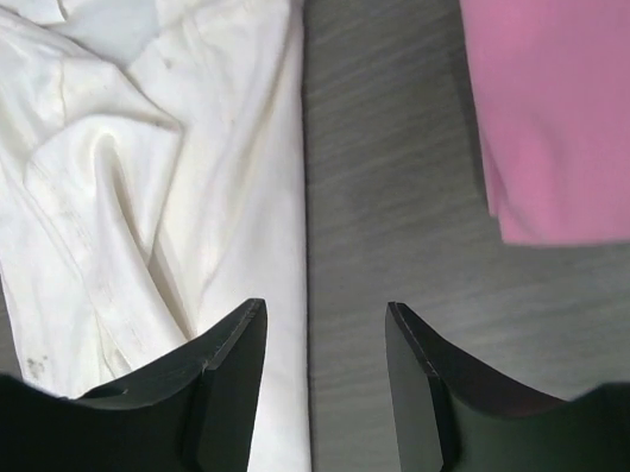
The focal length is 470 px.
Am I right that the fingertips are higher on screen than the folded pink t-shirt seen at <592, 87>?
No
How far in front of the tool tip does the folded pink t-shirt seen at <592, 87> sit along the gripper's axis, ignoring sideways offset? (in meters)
Around 0.047m
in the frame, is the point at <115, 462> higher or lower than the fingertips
Lower
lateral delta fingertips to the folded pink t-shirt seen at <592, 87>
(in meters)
Right: 0.081m
